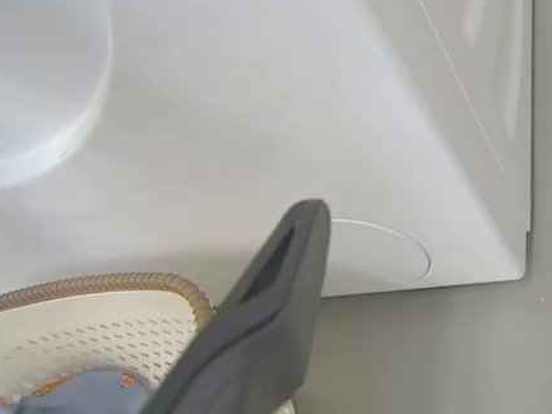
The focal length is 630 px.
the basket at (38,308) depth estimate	20.8 in
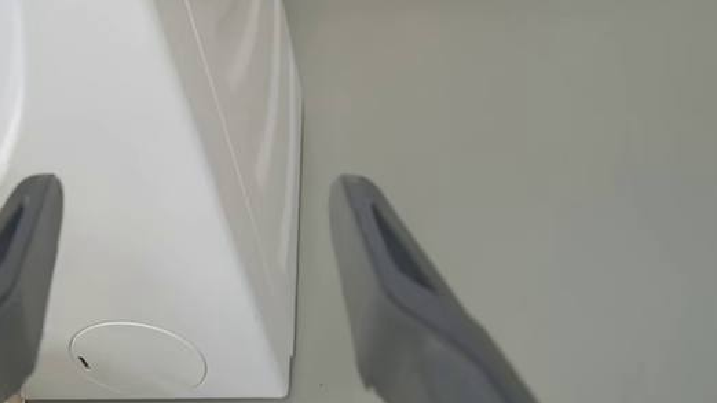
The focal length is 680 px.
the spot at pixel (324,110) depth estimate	32.0 in
